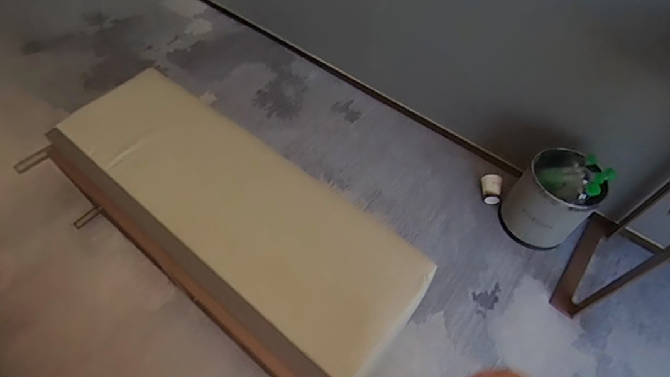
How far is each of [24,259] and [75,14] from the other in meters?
1.289

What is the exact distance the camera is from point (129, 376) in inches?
42.30

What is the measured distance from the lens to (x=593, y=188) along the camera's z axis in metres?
1.154

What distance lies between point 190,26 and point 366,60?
35.61 inches

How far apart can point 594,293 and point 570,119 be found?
0.559 m

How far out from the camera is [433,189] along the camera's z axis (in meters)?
1.465

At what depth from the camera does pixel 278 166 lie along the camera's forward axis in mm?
869

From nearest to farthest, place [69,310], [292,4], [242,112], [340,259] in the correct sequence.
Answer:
[340,259] < [69,310] < [242,112] < [292,4]

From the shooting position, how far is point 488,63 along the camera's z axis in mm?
1245

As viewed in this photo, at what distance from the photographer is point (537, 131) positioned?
1351mm

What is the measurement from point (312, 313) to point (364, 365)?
5.46 inches

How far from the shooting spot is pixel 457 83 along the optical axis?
1434 millimetres

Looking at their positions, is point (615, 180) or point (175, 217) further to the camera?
point (615, 180)

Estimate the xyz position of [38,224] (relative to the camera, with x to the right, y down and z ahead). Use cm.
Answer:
(-96.4, 11.5, 129.4)

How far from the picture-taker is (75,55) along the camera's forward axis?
187.2 cm

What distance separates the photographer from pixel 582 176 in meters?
1.249

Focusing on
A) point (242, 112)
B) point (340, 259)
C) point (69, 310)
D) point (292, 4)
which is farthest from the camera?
point (292, 4)

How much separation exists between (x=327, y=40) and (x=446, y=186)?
90.1cm

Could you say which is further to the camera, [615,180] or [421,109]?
[421,109]

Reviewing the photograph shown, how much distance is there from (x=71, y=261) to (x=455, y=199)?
1.309m

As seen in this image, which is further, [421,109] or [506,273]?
[421,109]

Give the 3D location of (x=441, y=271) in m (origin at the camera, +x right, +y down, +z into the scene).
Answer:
(0.349, 0.273, 1.306)

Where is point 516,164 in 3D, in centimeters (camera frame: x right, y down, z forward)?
(72.3, -9.4, 158.9)
